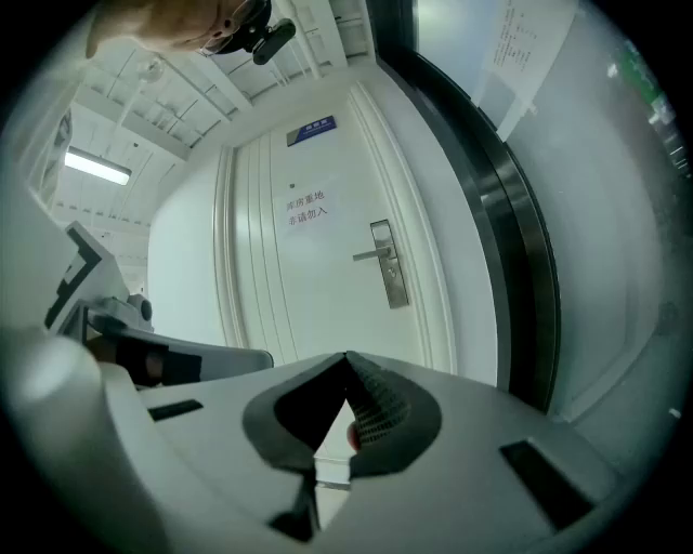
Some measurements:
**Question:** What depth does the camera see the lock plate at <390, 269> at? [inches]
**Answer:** 22.6 inches.

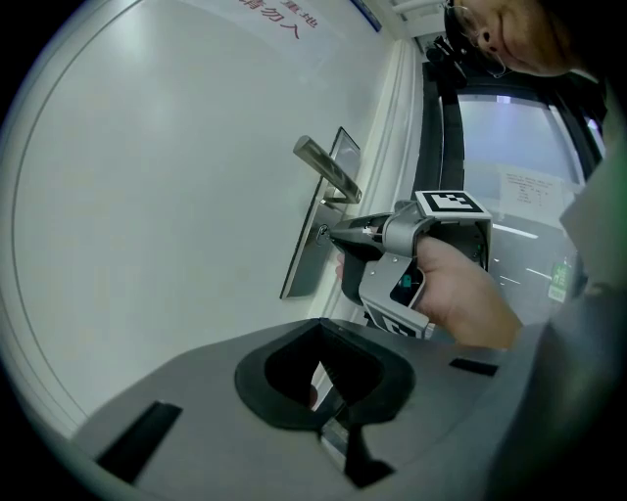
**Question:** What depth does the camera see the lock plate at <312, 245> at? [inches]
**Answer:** 9.7 inches.

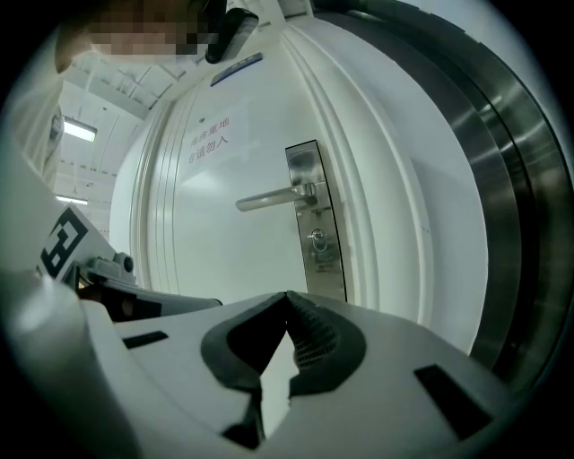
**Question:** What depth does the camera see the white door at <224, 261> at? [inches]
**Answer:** 11.7 inches.

